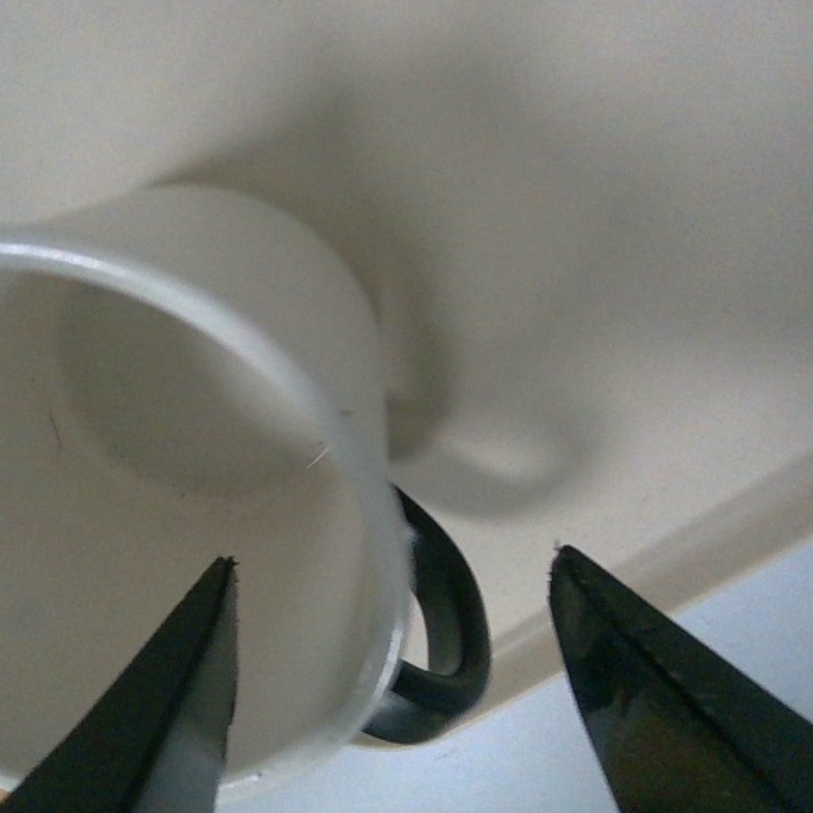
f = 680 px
Figure out if the end effector must move up or down in its own image frame to point at the handle.
[A] down
[B] up
Answer: A
how far forward along the approach axis is the handle relative to the finger tips
Answer: 0.012 m
